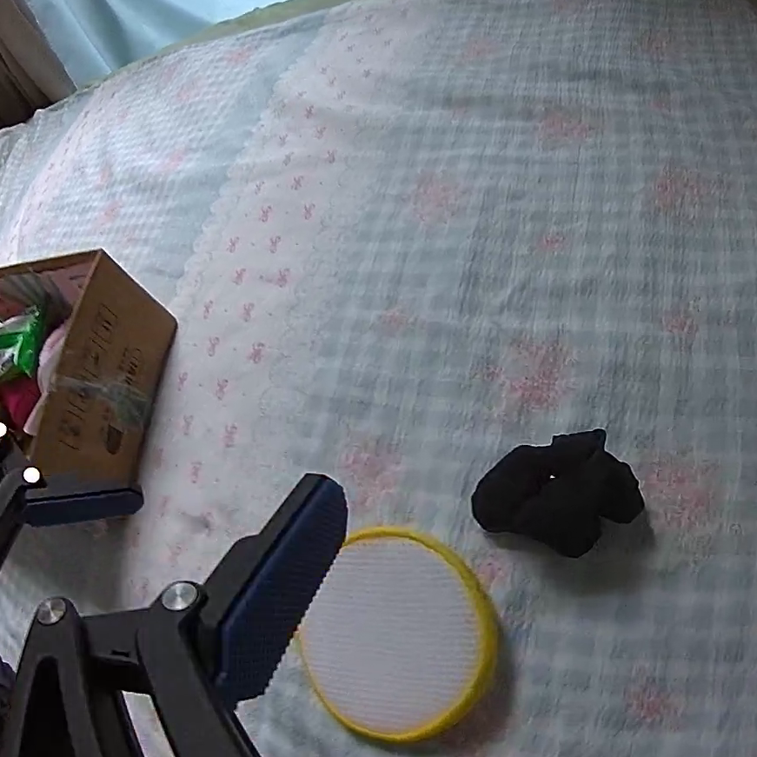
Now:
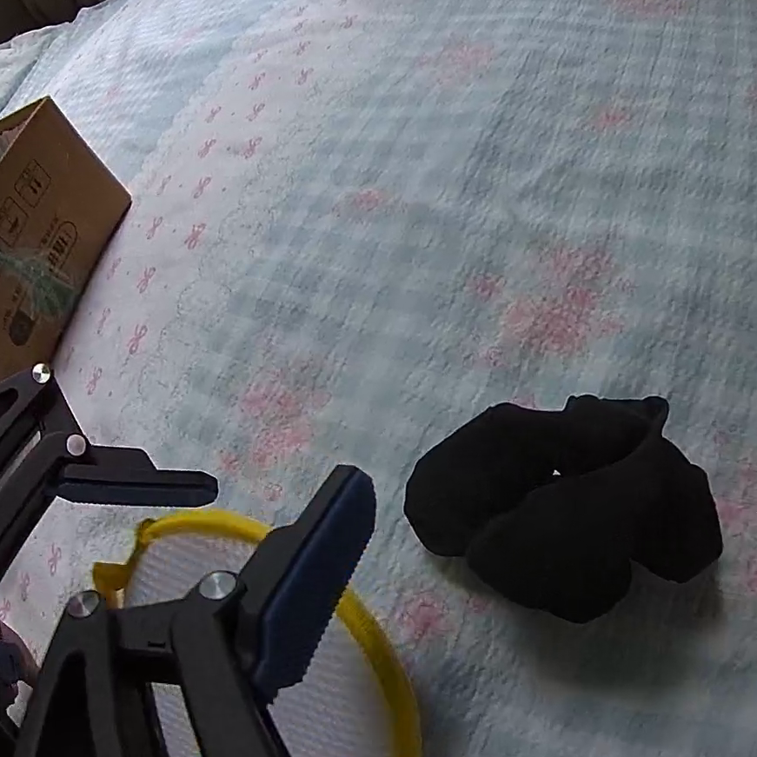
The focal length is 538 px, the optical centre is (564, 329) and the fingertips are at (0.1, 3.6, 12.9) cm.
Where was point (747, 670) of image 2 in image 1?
[676, 572]
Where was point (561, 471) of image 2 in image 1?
[555, 475]
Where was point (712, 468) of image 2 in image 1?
[636, 463]
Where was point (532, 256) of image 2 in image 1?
[514, 351]
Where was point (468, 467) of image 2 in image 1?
[506, 482]
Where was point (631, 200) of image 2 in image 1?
[570, 304]
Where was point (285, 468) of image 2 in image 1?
[382, 505]
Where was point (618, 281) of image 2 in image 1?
[569, 360]
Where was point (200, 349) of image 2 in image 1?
[291, 437]
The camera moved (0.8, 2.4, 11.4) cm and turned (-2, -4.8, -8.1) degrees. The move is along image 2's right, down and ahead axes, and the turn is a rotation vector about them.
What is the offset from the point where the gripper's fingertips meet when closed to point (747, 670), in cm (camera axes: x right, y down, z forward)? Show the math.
Match in image 1: (676, 572)
Lens distortion: too large to triangulate
Estimated depth ~ 11.1 cm
Right of the camera ~ 4.7 cm
Down from the camera ~ 8.7 cm
Offset = (right, down, depth) - fingertips = (4.7, 8.7, 11.1) - (0.1, 3.6, 12.9) = (4.6, 5.1, -1.8) cm
Would the fingertips close on that exact spot? no
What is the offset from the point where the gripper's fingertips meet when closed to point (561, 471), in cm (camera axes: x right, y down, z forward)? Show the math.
Match in image 1: (555, 475)
Lens distortion: small
With the camera's turn undone = (555, 475) rotated by (2, 4.8, 8.1) degrees = (581, 456)
Shift in x = 581 - 561 = 20 px
Pixels from centre = 581 - 564 = 17 px
Depth = (focal length * move right - pixels from centre * move ahead) / shift = (538 * 0.8 - 17 * 11.4) / 20 = (430.4 - 193.8) / 20 = 236.6 / 20 = 11.8 cm
Right of the camera = (x - centre x) * depth / focal length = (561 - 564) * 11.8 / 538 = -0.1 cm
Down from the camera = (y - centre y) * depth / focal length = (471 - 329) * 11.8 / 538 = 3.1 cm
Offset = (right, down, depth) - fingertips = (-0.1, 3.1, 11.8) - (0.1, 3.6, 12.9) = (-0.2, -0.5, -1.1) cm
Would the fingertips close on that exact spot? yes
